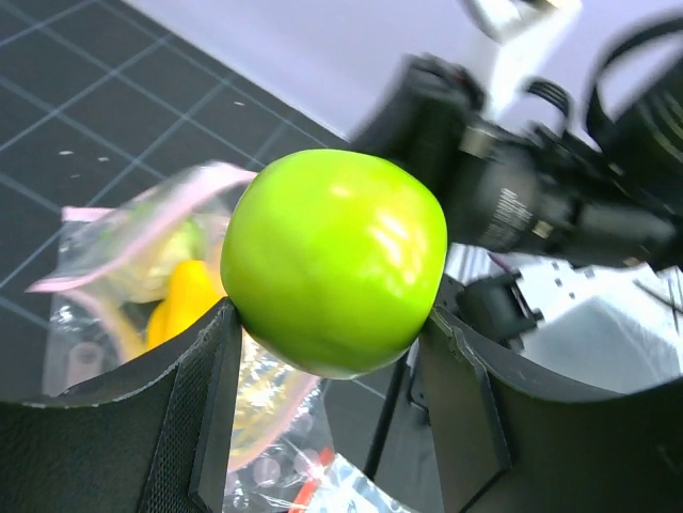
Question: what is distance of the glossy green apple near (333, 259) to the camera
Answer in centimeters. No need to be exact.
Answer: Its depth is about 12 centimeters.

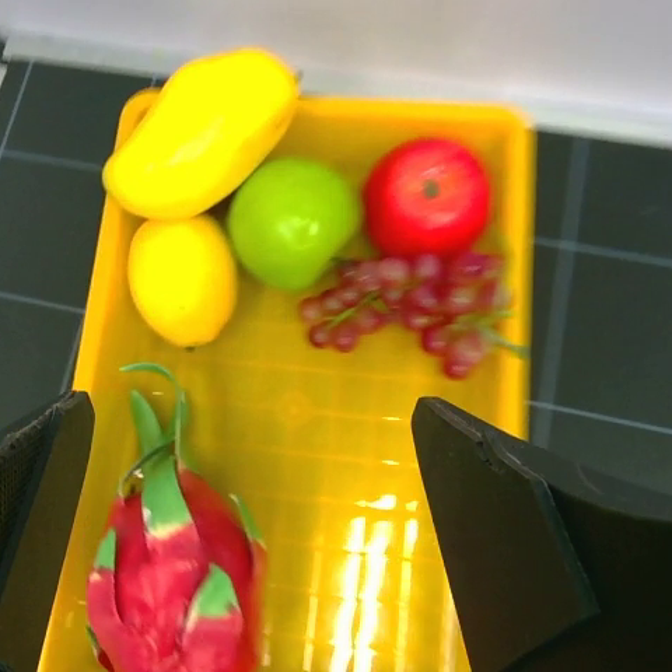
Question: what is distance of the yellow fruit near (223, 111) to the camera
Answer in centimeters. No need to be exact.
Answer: Its depth is about 28 centimeters.

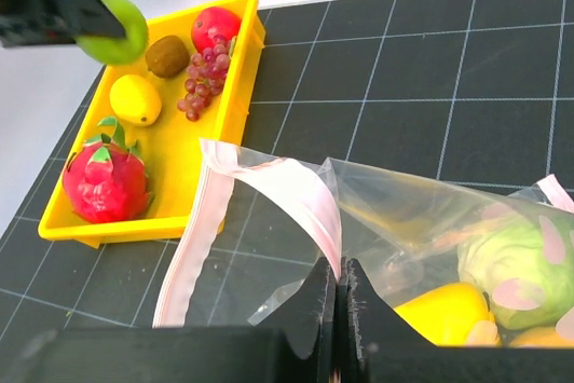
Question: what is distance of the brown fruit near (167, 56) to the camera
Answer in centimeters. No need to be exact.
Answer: Its depth is about 64 centimeters.

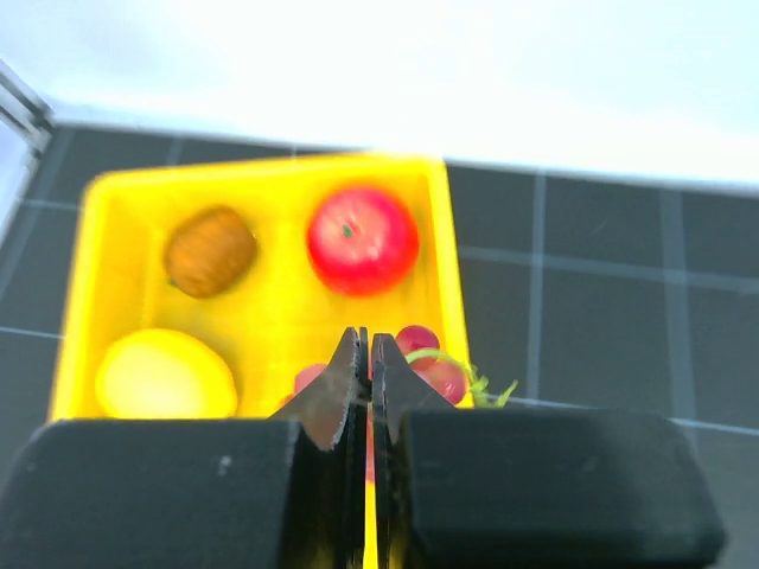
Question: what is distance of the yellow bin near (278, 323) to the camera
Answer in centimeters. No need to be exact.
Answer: Its depth is about 35 centimeters.

